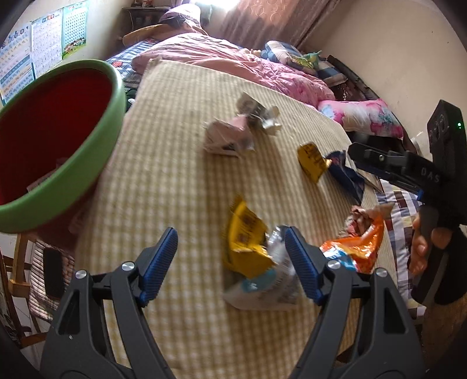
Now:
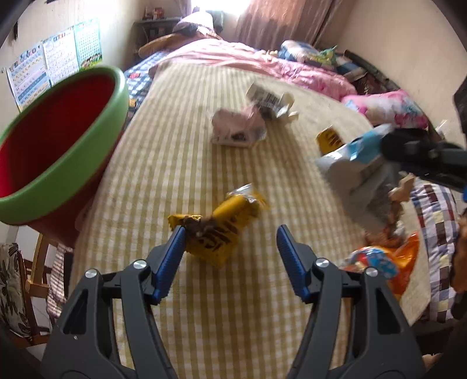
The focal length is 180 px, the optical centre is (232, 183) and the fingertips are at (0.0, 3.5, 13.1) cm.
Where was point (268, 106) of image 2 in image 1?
[255, 116]
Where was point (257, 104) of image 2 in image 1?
[247, 117]
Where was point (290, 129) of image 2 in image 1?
[273, 138]
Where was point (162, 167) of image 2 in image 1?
[159, 174]
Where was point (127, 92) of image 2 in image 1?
[124, 94]
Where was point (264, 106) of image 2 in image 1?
[251, 116]
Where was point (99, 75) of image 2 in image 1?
[92, 70]
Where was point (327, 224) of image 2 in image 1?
[303, 228]
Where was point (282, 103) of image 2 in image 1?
[268, 115]
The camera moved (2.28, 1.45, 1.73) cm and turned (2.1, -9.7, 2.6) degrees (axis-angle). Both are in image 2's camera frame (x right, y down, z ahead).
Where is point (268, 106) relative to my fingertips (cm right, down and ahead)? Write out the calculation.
In image 1: (255, 116)
Lens distortion: too large to triangulate
Depth ≈ 21.5 cm
Right of the camera ≈ 4.6 cm
Down from the camera ≈ -9.9 cm
Offset = (right, down, depth) - fingertips = (4.6, -9.9, 21.5) - (0.0, 3.5, 13.1) = (4.6, -13.4, 8.4) cm
If I closed now, would that point be between the fingertips? no
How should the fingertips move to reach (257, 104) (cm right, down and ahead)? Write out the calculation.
In image 1: (247, 117)
Lens distortion: small
Without the rotation = (247, 117) rotated by (-2.1, 9.7, -2.6) degrees = (275, 121)
Parallax in x = 275 - 257 = 18 px
Pixels from centre = 275 - 232 = 43 px
Depth = (focal length × move right - pixels from centre × move ahead) / parallax = (180 × 2.28 - 43 × 1.73) / 18 = (410.4 - 74.39) / 18 = 336.01 / 18 = 18.7 cm
Right of the camera ≈ 2.8 cm
Down from the camera ≈ -8.8 cm
Offset = (right, down, depth) - fingertips = (2.8, -8.8, 18.7) - (0.0, 3.5, 13.1) = (2.8, -12.3, 5.6) cm
If I closed now, would that point be between the fingertips? no
